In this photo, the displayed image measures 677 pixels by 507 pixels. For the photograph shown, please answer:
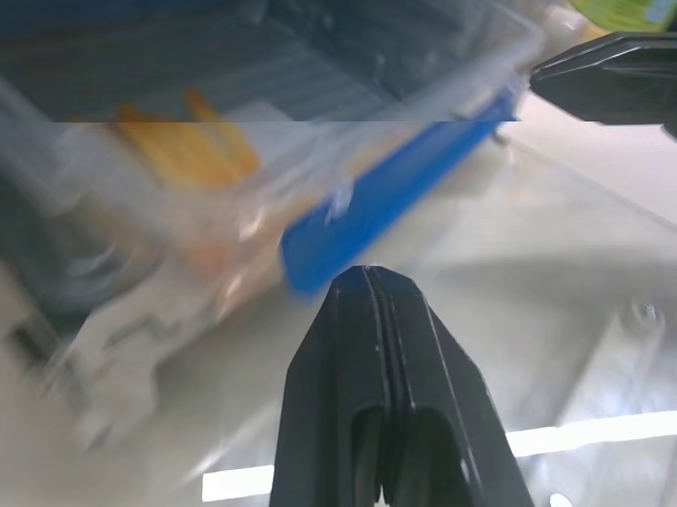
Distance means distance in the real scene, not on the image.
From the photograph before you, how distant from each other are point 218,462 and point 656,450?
158mm

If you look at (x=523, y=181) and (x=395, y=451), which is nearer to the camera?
(x=395, y=451)

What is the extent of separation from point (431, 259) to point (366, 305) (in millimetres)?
144

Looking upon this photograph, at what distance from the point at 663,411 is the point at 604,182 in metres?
0.162

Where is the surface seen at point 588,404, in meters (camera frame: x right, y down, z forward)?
(0.099, 0.059, 0.163)

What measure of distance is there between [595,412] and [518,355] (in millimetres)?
34

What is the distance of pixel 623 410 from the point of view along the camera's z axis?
0.162 metres

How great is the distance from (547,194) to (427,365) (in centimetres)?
23.2

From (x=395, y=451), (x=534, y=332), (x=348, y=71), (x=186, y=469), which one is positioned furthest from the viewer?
(x=348, y=71)

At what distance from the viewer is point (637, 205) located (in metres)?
0.258

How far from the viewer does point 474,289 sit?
0.653 feet

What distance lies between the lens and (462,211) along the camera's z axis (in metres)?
0.238

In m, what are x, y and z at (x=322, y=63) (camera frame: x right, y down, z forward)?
(-0.010, -0.121, 0.262)

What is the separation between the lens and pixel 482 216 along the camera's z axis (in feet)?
0.780

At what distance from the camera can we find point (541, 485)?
14.1 cm

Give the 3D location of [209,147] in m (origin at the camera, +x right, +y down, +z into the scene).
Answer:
(-0.056, -0.047, 0.181)

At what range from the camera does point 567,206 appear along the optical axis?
0.823ft

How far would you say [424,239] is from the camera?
22.0cm

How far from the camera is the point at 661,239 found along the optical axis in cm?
23.6

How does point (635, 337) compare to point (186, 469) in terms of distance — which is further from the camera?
point (635, 337)

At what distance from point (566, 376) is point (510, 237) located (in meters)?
0.082

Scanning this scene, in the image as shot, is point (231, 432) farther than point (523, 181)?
No

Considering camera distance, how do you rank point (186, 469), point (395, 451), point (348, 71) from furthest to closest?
point (348, 71) > point (186, 469) > point (395, 451)
